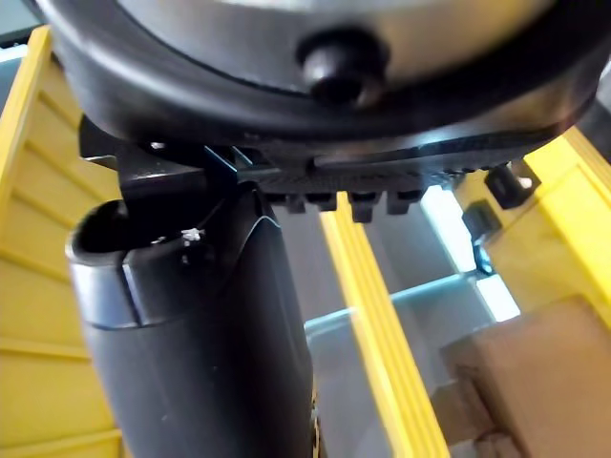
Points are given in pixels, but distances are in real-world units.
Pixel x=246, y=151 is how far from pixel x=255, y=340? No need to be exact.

~4 centimeters

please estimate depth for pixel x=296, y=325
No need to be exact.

~7 centimeters

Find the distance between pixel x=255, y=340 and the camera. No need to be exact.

~6 centimeters

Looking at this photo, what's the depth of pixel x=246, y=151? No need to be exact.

~7 centimeters

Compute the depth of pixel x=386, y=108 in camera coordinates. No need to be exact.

~5 centimeters

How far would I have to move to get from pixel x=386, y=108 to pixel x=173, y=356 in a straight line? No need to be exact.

~6 centimeters

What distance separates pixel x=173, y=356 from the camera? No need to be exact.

~5 centimeters

